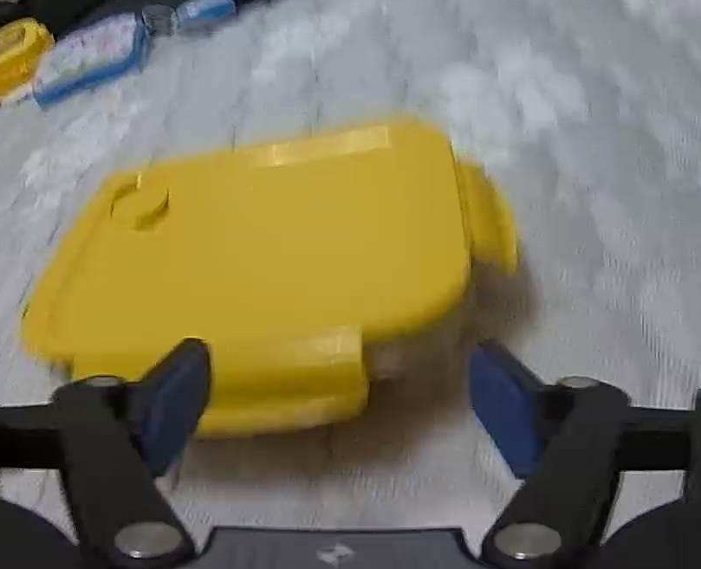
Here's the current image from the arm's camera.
Q: Is distance camera to the surface at (55, 158) smaller than 200 mm? Write 1 for yes and 0 for no.
A: 0
Q: Where in the image can you see a small yellow box? It may not be in the frame, in which case answer "none".
A: (3, 54)
Q: How far does the camera sit from the surface at (644, 389)? [millimetres] Number only.
A: 231
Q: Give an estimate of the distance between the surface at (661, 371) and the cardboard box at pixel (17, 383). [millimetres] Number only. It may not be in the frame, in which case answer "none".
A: none
